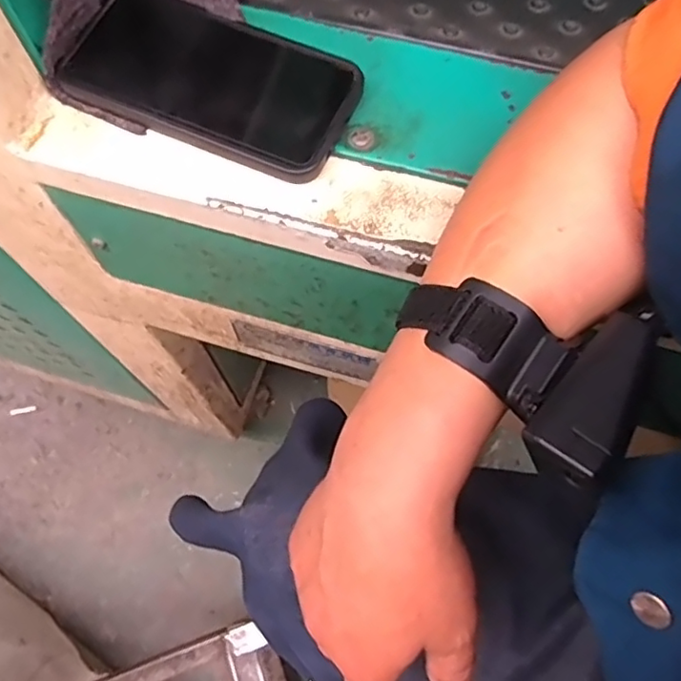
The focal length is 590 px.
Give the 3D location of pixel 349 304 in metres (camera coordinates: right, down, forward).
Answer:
(0.006, -0.024, 0.390)

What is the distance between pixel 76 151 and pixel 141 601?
3.066 feet

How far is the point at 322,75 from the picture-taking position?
32.9 centimetres

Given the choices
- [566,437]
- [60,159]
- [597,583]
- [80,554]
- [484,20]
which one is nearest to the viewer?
[566,437]

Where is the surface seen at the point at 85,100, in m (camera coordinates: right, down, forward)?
(-0.147, -0.139, 0.338)

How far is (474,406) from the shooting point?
0.239 metres

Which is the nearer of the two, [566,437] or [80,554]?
[566,437]

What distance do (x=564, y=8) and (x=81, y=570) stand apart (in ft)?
3.688

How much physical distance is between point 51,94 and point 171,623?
94.4 cm

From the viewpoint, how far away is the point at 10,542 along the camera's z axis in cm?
109.5

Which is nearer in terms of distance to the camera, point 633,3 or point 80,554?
point 633,3

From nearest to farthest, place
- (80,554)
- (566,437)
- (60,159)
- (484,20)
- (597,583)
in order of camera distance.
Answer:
(566,437) → (597,583) → (60,159) → (484,20) → (80,554)

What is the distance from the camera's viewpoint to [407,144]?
13.04 inches

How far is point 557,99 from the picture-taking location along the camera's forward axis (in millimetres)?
250

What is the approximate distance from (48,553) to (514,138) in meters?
1.135

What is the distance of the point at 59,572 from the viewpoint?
1082 mm

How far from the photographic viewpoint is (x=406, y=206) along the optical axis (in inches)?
12.55

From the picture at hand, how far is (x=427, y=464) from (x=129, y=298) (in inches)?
13.95

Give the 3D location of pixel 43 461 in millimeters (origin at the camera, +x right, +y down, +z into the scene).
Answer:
(-569, 230, 1147)

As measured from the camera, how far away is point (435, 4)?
39.8 centimetres

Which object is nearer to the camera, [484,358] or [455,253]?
[484,358]

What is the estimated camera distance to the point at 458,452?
23.8 cm
